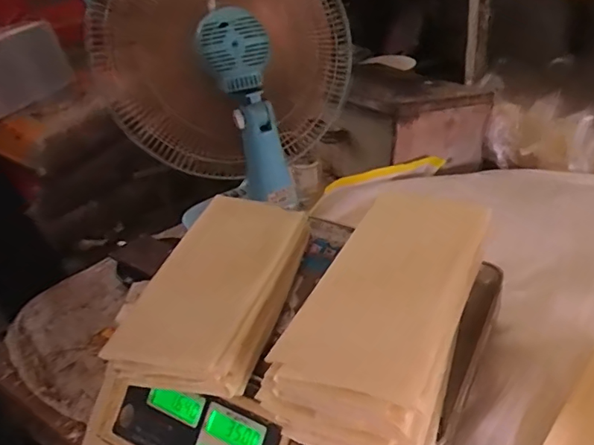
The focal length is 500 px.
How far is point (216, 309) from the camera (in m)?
0.49
